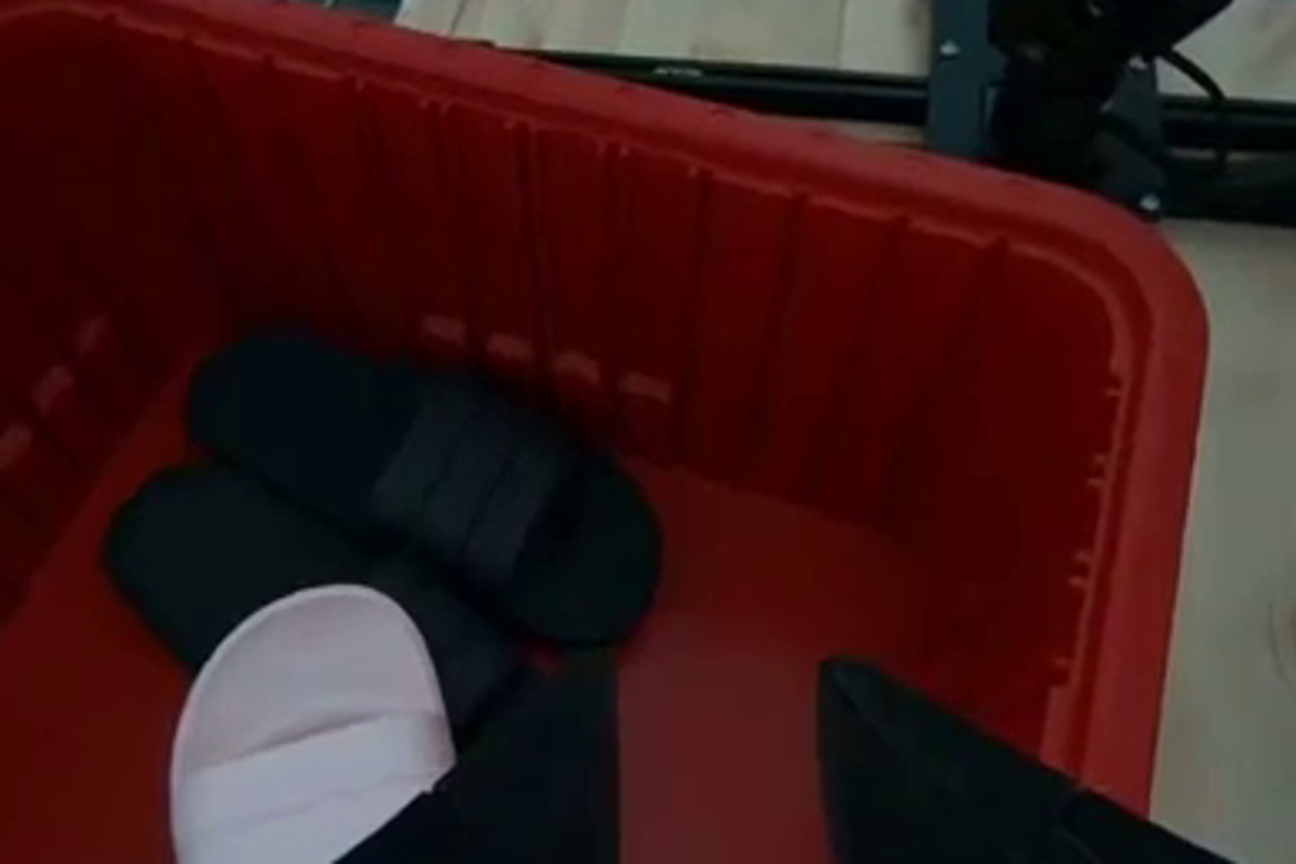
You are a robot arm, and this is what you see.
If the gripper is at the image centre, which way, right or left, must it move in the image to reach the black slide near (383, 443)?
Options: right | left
left
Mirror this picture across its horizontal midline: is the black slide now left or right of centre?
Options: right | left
left
